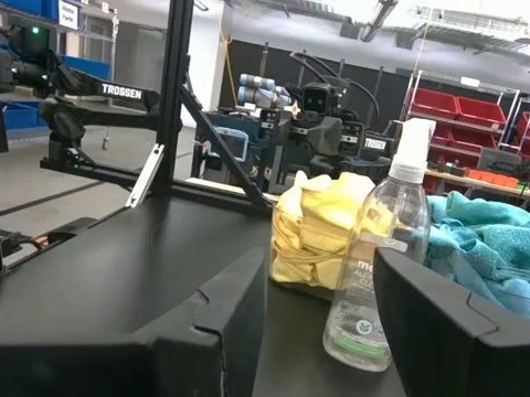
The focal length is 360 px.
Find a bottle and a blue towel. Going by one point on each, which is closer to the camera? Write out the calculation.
Bottle: pixel (391, 226), depth ≈ 33.1 cm
Blue towel: pixel (491, 248), depth ≈ 45.9 cm
Comparison: 33.1 < 45.9
Answer: bottle
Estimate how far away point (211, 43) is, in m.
4.58
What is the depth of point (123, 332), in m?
0.35
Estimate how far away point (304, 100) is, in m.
0.61
